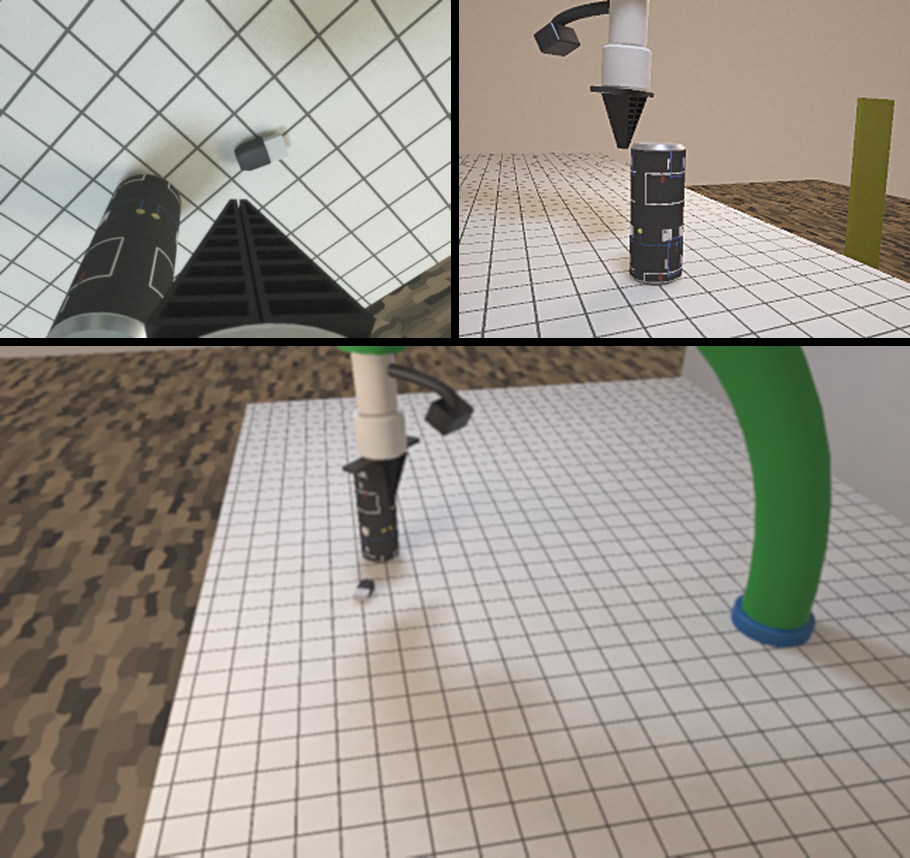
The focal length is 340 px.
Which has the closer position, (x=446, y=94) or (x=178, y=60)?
(x=178, y=60)

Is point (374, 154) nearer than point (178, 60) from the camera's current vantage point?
No

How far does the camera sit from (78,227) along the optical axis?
277 millimetres

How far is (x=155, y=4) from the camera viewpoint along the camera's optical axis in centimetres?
20.7

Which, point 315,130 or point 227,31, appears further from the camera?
point 315,130

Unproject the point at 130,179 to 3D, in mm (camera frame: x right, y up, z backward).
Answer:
(-69, -8, -247)

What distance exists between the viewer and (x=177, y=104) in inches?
9.26

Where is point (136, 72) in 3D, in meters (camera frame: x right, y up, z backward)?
(-0.058, 0.064, -0.224)

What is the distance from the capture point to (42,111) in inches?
9.14

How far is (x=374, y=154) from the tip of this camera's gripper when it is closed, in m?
0.171

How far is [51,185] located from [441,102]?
294mm

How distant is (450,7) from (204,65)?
161 millimetres

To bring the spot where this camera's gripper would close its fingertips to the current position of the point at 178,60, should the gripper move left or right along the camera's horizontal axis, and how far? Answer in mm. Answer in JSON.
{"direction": "left", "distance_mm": 36}

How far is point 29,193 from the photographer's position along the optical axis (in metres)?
0.260

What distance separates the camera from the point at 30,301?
0.310 m

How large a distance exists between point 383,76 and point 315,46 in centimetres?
5.4

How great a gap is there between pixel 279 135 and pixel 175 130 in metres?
0.074

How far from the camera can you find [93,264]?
0.170 metres

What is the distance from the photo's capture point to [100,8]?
8.11 inches

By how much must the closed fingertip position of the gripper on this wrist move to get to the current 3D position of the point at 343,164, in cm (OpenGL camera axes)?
(8.7, 1.9, -13.2)

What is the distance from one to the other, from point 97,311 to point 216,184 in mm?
140

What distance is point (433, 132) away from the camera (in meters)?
0.255

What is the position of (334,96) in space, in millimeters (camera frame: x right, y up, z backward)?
(77, 51, -238)

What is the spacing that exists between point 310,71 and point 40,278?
0.927ft
